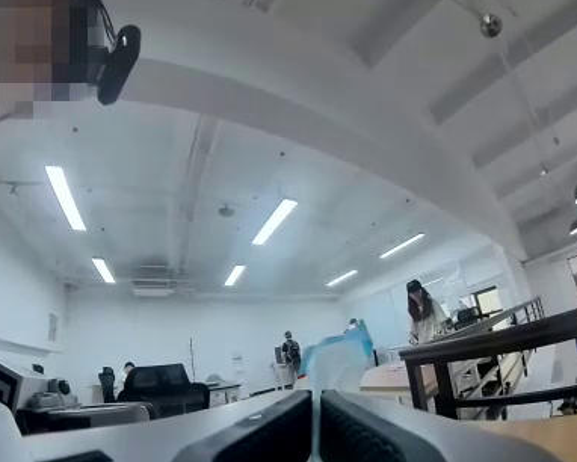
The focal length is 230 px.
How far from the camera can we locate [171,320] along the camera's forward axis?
5316 millimetres

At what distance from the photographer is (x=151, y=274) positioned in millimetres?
5272

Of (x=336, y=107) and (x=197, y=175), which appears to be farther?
(x=197, y=175)

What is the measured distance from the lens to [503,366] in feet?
4.314

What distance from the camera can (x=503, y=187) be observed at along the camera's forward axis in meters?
3.963

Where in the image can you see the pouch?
(337, 349)

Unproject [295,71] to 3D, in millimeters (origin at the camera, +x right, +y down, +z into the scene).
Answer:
(19, -972, 1312)

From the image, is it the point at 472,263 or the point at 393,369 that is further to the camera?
the point at 472,263

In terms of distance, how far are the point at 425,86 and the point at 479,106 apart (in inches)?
39.33

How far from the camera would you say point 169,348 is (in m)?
4.967

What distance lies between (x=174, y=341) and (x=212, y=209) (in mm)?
3655

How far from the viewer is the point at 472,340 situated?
1.891 ft

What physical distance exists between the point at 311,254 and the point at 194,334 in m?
3.825

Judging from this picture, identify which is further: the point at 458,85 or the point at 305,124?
the point at 458,85

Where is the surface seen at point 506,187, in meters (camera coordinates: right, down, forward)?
(4.811, -1.243, 3.897)

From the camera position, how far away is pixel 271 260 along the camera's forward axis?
20.108 feet

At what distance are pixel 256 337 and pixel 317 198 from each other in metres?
4.211

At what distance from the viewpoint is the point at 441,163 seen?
2274mm
